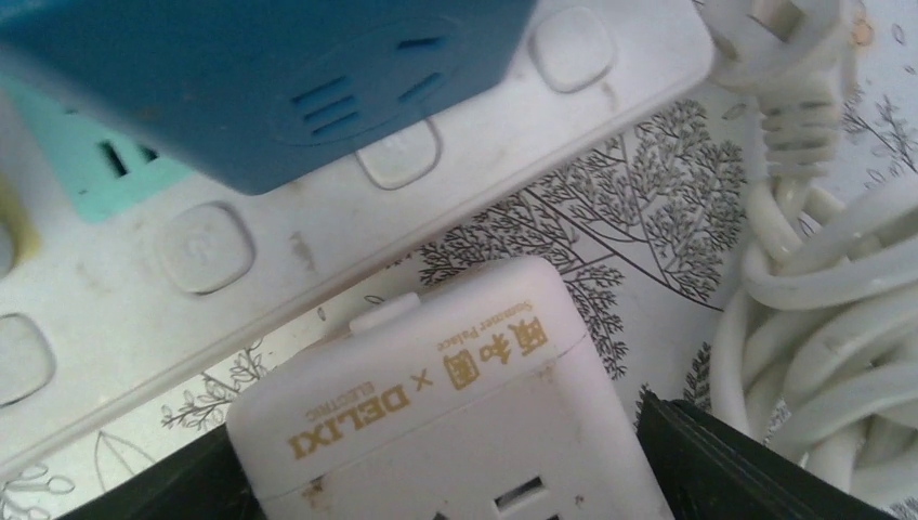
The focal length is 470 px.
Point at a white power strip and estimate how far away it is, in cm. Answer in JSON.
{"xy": [144, 291], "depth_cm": 8.8}
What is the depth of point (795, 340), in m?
0.107
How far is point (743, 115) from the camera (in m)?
0.133
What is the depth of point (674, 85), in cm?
10.0
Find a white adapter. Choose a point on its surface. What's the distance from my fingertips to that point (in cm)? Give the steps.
Where the fingertips would meet: at (470, 429), depth ≈ 9.5 cm
White adapter: at (441, 417), depth ≈ 6.6 cm
Ahead = object depth - fingertip depth = 6.6 - 9.5 = -2.9 cm
Right of the fingertips ≈ -0.5 cm
Down from the fingertips ≈ -1.2 cm
Distance = sqrt(ahead^2 + right^2 + down^2) = sqrt((-2.9)^2 + (-0.5)^2 + (-1.2)^2) = 3.2 cm
